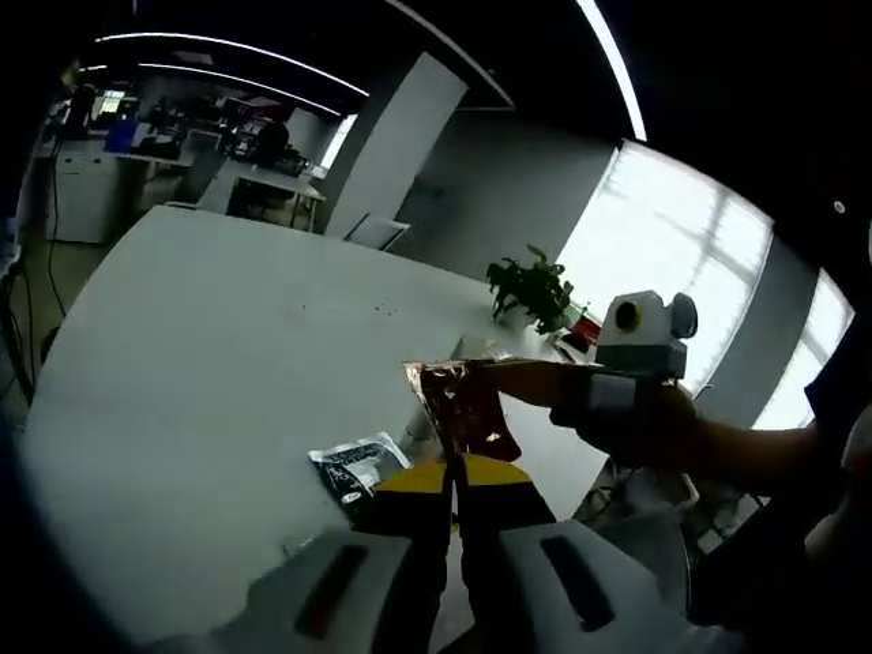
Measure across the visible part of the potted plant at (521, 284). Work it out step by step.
Physical span ~ 35.4 cm
Edge pixels: (487, 274), (569, 300)
Span in pixels = sqrt((569 - 487)**2 + (300 - 274)**2) = 86 px
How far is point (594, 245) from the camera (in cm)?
229.2
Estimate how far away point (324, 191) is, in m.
2.689
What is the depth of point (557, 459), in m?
0.491
